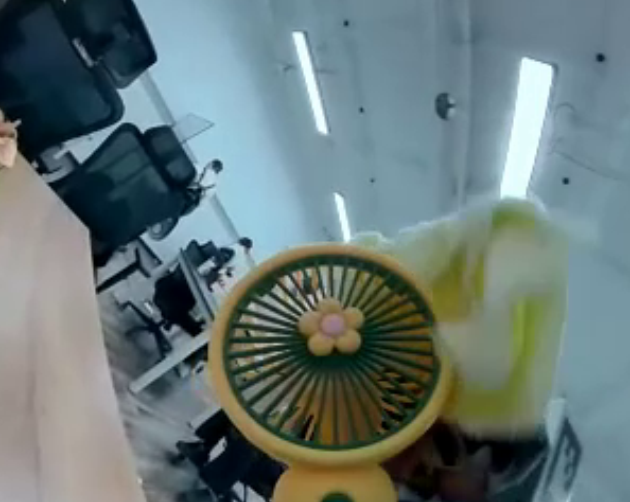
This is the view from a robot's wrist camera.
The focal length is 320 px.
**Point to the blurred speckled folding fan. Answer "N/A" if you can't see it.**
N/A

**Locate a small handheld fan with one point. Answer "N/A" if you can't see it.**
<331, 356>

